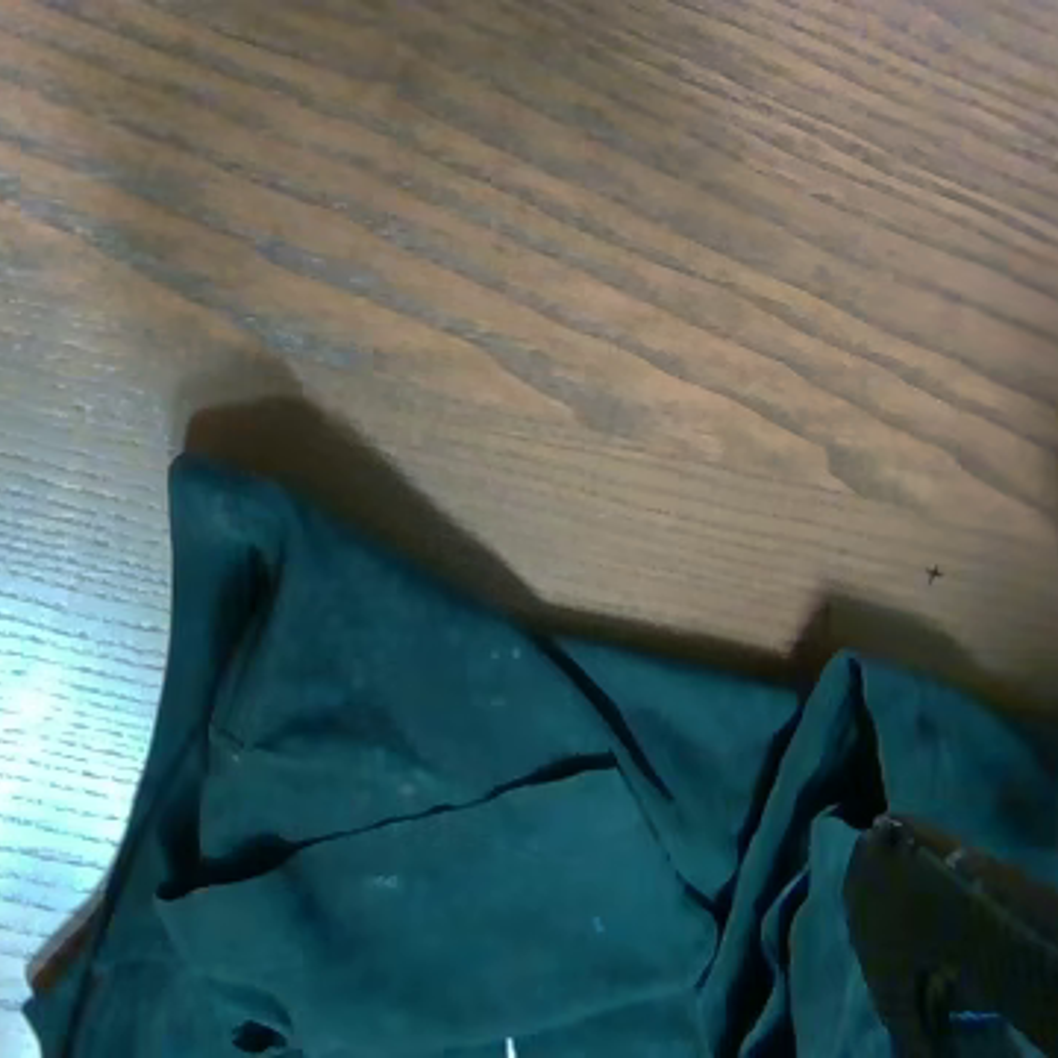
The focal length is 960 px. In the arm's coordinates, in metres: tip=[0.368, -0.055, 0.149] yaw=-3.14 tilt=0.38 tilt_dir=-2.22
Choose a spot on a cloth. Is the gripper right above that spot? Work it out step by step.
Cloth: pixel (492, 839)
Where the gripper would land: (261, 586)
Gap right in the picture: about 0.060 m
Gap up in the picture: about -0.070 m
Picture right, in the arm's axes = (cos(yaw), sin(yaw)) = (cos(-3.14), sin(-3.14)) = (-1.000, -0.002)
Picture up, in the arm's axes = (-sin(yaw), cos(yaw)) = (0.002, -1.000)
Move = gap right * picture right + gap up * picture up = 0.060 * (-1.000, -0.002) + (-0.070) * (0.002, -1.000) = (-0.060, 0.070) m
Goal = tip + move = (0.368, -0.055) + (-0.060, 0.070) = (0.308, 0.015) m
Length of the move = sqrt((-0.060)^2 + 0.070^2) = 0.092 m
Lined up (within 0.02 m)? 0.092 >= 0.02, so no
